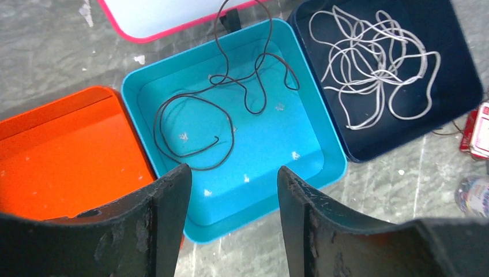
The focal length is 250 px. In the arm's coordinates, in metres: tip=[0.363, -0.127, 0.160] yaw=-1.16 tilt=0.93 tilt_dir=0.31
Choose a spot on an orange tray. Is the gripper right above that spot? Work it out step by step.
Orange tray: at (75, 164)
Where the gripper would land: (221, 158)
Offset right in the picture ≈ -0.166 m
Offset up in the picture ≈ -0.007 m
Picture right, in the arm's axes = (cos(yaw), sin(yaw)) = (cos(-1.16), sin(-1.16)) = (0.399, -0.917)
Picture up, in the arm's axes = (-sin(yaw), cos(yaw)) = (0.917, 0.399)
Move = offset right · picture right + offset up · picture up = -0.166 · (0.399, -0.917) + (-0.007) · (0.917, 0.399) = (-0.073, 0.149) m
Goal = tip + move = (0.363, -0.127) + (-0.073, 0.149) = (0.290, 0.022) m
Distance to move = √((-0.073)² + 0.149²) = 0.166 m
Lined up (within 0.02 m)? 0.166 ≥ 0.02, so no
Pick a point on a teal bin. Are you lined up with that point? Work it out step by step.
Teal bin: at (286, 137)
Where the gripper would land: (221, 158)
Offset right in the picture ≈ 0.079 m
Offset up in the picture ≈ 0.028 m
Picture right, in the arm's axes = (cos(yaw), sin(yaw)) = (cos(-1.16), sin(-1.16)) = (0.399, -0.917)
Picture up, in the arm's axes = (-sin(yaw), cos(yaw)) = (0.917, 0.399)
Move = offset right · picture right + offset up · picture up = 0.079 · (0.399, -0.917) + 0.028 · (0.917, 0.399) = (0.057, -0.061) m
Goal = tip + move = (0.363, -0.127) + (0.057, -0.061) = (0.420, -0.188) m
Distance to move = √(0.057² + (-0.061)²) = 0.083 m
Lined up (within 0.02 m)? 0.083 ≥ 0.02, so no
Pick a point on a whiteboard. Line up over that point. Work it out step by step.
Whiteboard: at (145, 19)
Where the gripper would land: (221, 158)
Offset right in the picture ≈ -0.084 m
Offset up in the picture ≈ 0.147 m
Picture right, in the arm's axes = (cos(yaw), sin(yaw)) = (cos(-1.16), sin(-1.16)) = (0.399, -0.917)
Picture up, in the arm's axes = (-sin(yaw), cos(yaw)) = (0.917, 0.399)
Move = offset right · picture right + offset up · picture up = -0.084 · (0.399, -0.917) + 0.147 · (0.917, 0.399) = (0.101, 0.136) m
Goal = tip + move = (0.363, -0.127) + (0.101, 0.136) = (0.464, 0.009) m
Distance to move = √(0.101² + 0.136²) = 0.169 m
Lined up before moving (within 0.02 m)? 0.169 ≥ 0.02, so no
